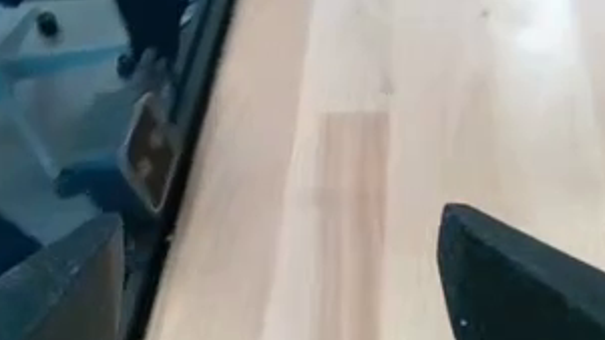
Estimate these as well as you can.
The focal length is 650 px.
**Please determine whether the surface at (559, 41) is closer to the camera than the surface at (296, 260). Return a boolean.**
False

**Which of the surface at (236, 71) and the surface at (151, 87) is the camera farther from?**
The surface at (236, 71) lies farther out.

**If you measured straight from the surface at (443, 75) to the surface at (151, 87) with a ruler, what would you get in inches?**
roughly 5.9 inches

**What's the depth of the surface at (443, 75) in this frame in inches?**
13.5 inches or so.

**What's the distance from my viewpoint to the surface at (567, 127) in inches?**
The camera is 12.3 inches from the surface at (567, 127).

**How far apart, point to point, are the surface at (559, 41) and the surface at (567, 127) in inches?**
Just about 2.3 inches.

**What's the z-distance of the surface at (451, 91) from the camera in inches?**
13.2 inches or so.

